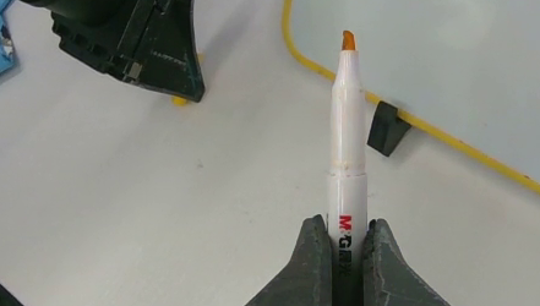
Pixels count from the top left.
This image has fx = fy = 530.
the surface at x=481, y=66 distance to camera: 28 cm
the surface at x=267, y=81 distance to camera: 41 cm
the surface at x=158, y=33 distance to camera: 35 cm
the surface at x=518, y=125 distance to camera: 28 cm
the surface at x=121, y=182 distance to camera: 41 cm
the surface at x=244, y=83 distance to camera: 42 cm
